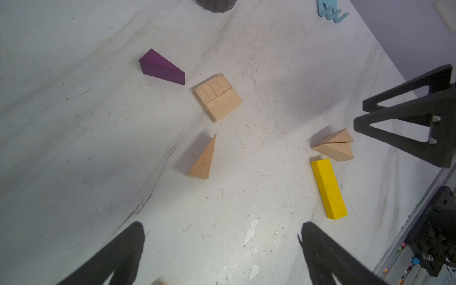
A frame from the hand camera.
In this wrist-cam shot, is the rectangular block seen at (323, 172) right of the fingers? Return JSON.
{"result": true}
how far forward must the claw go to be level with the rectangular block seen at (323, 172)
(Unit: cm) Return JSON.
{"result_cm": 15.5}
